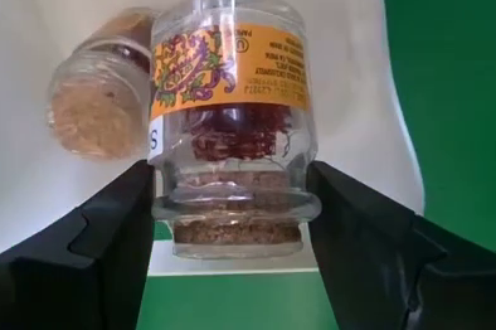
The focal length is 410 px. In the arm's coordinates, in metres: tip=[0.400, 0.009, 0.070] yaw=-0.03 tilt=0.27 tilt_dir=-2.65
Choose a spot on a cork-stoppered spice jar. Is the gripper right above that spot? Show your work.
Cork-stoppered spice jar: at (233, 119)
Going straight down, the gripper lands at: (233, 180)
Error right in the image: about 0.001 m
Error up in the image: about 0.025 m
Image right, in the arm's axes = (cos(yaw), sin(yaw)) = (cos(-0.03), sin(-0.03)) = (1.000, -0.030)
Image up, in the arm's axes = (-sin(yaw), cos(yaw)) = (0.030, 1.000)
Move = error right * image right + error up * image up = 0.001 * (1.000, -0.030) + 0.025 * (0.030, 1.000) = (0.002, 0.025) m
New position = tip + move = (0.400, 0.009) + (0.002, 0.025) = (0.402, 0.034) m
Distance to move = sqrt(0.002^2 + 0.025^2) = 0.025 m
Lined up (within 0.02 m)? 0.025 >= 0.02, so no
